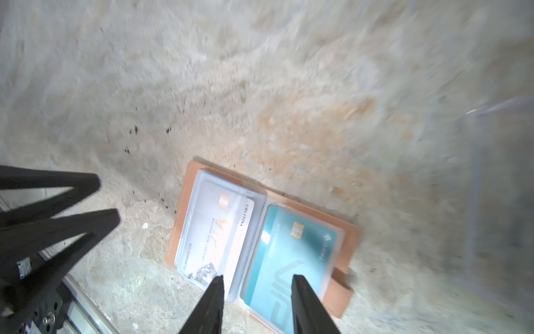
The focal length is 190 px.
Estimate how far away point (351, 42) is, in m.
0.153
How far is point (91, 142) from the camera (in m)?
0.251
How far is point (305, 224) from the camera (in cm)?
14.9
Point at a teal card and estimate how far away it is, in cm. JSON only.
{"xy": [288, 254], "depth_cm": 15.4}
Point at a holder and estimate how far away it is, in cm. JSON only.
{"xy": [350, 242], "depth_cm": 14.6}
